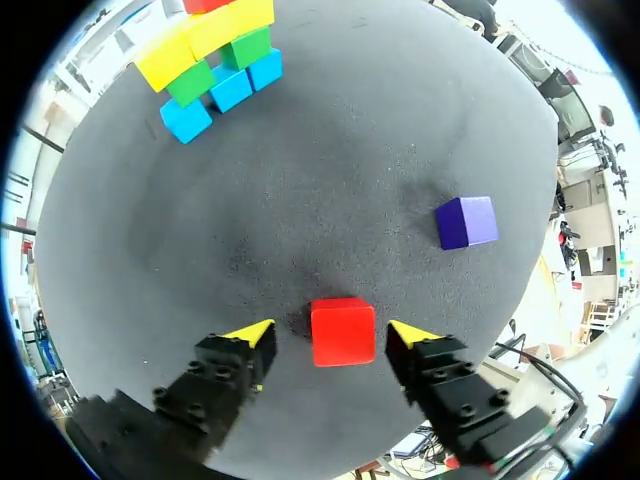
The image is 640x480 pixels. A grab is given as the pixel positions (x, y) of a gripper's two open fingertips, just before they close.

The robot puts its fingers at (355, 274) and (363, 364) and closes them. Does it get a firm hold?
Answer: Yes

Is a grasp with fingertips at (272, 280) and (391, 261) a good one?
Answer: No

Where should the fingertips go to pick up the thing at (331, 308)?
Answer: [[292, 326], [381, 321]]

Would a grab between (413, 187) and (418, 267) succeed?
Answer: No

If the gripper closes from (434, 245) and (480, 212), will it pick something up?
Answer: Yes

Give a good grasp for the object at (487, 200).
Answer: [[422, 193], [486, 256]]

